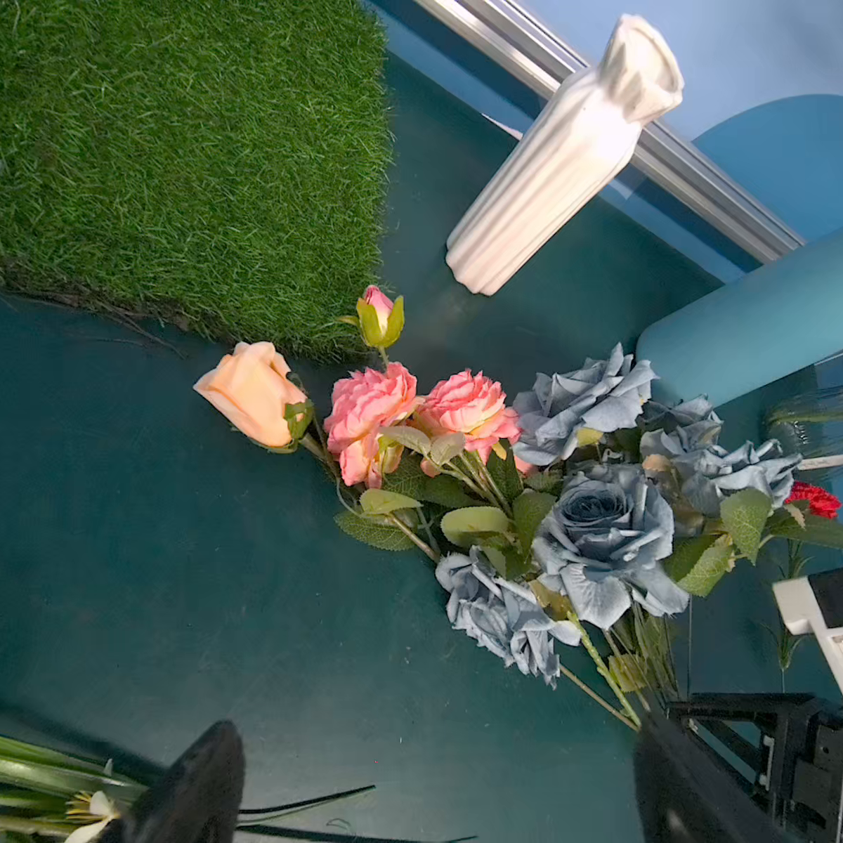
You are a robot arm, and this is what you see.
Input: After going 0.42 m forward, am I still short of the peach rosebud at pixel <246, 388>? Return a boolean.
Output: False
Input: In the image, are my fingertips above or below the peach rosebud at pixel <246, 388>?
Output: In the image, the fingertips are below the peach rosebud at pixel <246, 388>.
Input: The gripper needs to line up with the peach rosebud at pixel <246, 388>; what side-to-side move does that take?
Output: Something like 9.8 cm left.
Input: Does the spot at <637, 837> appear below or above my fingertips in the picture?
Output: The spot at <637, 837> appears below the fingertips in the picture.
